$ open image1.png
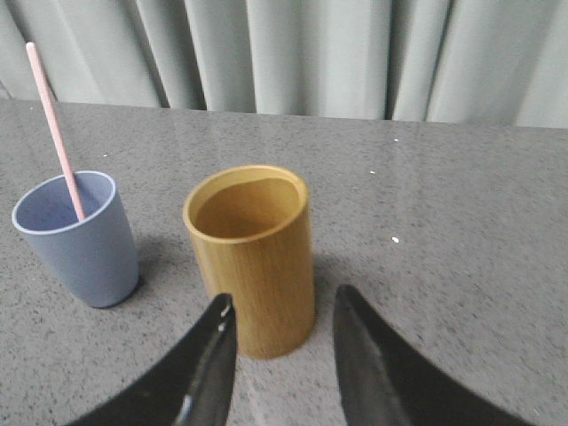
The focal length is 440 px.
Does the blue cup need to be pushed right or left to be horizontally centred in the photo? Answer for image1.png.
right
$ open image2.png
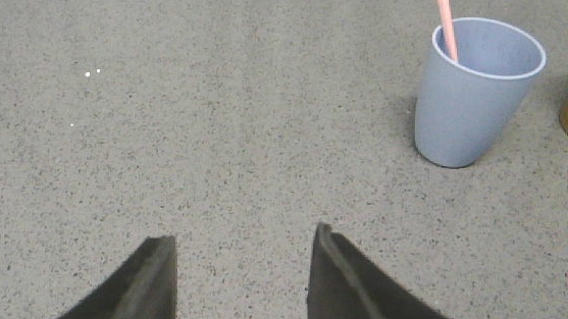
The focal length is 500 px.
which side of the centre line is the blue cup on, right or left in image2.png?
right
